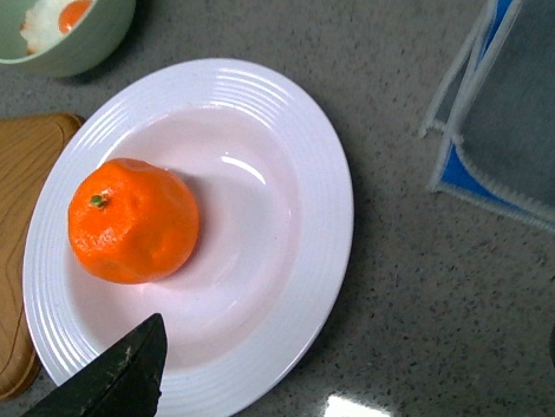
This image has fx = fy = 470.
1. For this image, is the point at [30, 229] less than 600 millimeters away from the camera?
yes
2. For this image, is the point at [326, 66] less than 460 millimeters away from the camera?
yes
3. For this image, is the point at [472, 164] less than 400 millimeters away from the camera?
yes
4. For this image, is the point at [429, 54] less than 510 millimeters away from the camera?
yes
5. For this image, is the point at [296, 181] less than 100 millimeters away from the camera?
no
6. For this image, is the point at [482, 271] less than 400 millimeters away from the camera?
yes
